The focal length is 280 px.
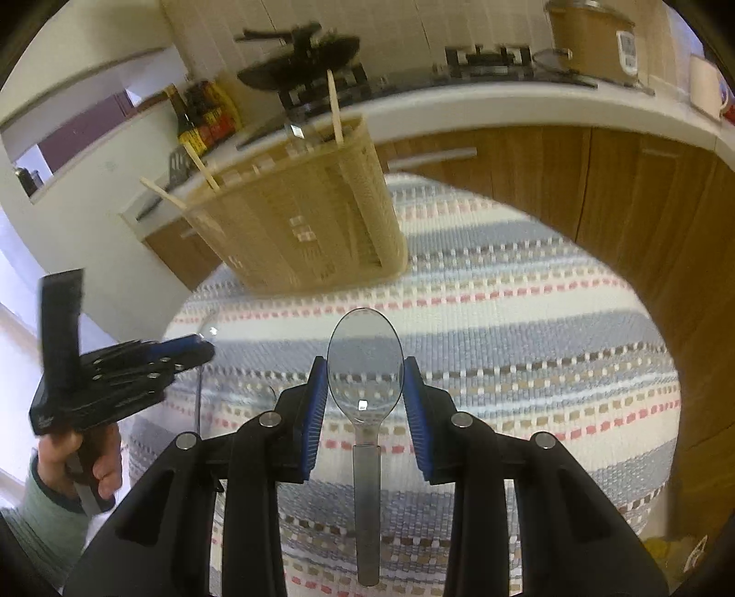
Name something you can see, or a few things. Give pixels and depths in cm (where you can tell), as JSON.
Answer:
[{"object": "striped cloth", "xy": [528, 294], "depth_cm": 21.4}, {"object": "stove stand sauce bottles", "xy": [201, 120], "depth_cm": 61.7}, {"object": "tabletop", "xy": [528, 321], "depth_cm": 20.0}, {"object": "tan cooker", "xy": [592, 36]}, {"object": "white counter", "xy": [505, 104], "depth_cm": 29.4}, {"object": "dark pan", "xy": [299, 60], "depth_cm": 39.9}]

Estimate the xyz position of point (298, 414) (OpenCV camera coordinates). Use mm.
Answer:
(-21, 35, 80)

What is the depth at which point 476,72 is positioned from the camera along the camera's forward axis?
41.3 centimetres

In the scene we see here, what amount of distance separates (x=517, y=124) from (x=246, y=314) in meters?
0.47

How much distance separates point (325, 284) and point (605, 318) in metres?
0.27

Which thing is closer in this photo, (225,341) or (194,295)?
(225,341)

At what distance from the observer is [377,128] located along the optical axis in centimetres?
35.7

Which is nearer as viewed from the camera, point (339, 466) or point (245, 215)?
point (339, 466)

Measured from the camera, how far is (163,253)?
1.914 feet

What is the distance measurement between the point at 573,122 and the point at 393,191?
0.32m

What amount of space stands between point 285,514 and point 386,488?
3.29 inches

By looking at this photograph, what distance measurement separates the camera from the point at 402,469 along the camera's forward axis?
0.550 ft

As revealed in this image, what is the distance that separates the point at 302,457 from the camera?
0.07m

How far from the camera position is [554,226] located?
0.47m

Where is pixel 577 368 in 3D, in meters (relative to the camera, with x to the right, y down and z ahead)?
(0.157, 0.052, 0.163)

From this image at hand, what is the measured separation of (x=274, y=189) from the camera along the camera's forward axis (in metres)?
0.19

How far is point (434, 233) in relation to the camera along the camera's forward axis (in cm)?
29.2

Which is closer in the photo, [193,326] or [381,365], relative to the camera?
[381,365]
